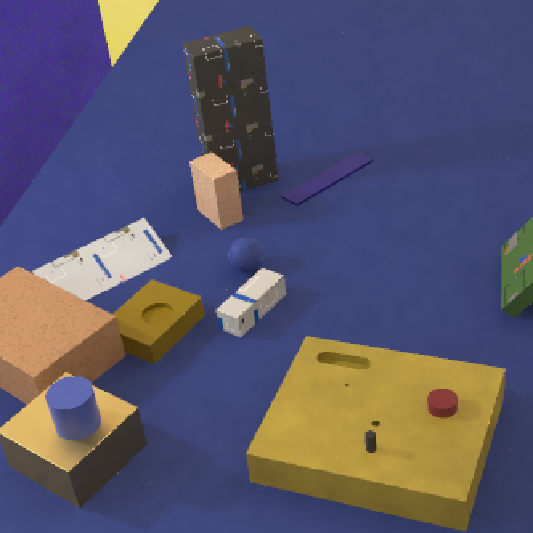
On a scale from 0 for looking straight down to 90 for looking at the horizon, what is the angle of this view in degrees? approx. 54°
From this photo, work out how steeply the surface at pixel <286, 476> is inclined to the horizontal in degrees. approx. 90°
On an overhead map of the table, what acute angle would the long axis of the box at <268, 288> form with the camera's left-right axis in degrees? approx. 54°
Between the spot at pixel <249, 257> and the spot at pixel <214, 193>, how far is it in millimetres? approx. 114 millimeters
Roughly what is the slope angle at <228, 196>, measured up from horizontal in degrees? approx. 90°
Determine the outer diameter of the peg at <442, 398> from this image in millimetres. approx. 26 millimeters
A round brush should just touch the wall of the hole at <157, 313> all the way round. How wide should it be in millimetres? approx. 36 millimeters
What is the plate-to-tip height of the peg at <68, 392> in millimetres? approx. 40 millimeters
